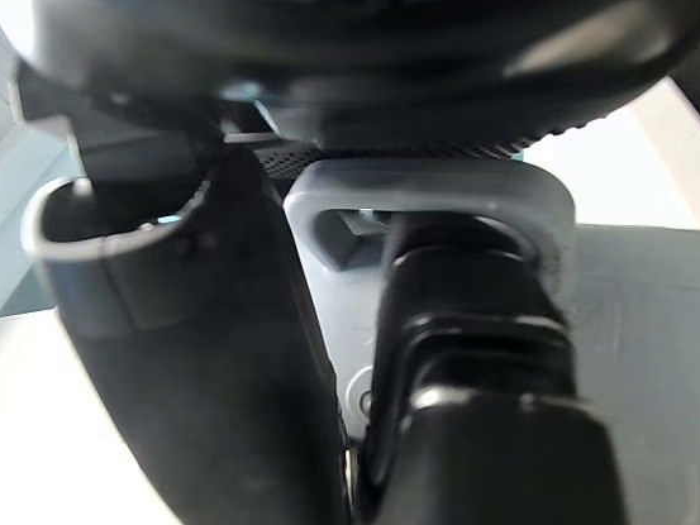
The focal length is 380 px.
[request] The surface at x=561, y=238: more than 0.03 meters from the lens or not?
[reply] Yes
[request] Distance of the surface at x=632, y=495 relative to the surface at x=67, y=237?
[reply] 0.110 meters
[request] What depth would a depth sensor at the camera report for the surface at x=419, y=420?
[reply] 0.044 meters
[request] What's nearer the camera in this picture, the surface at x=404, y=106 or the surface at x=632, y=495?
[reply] The surface at x=404, y=106
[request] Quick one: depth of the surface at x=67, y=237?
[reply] 0.053 meters
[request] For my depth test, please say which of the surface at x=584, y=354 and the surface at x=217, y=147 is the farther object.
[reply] The surface at x=584, y=354
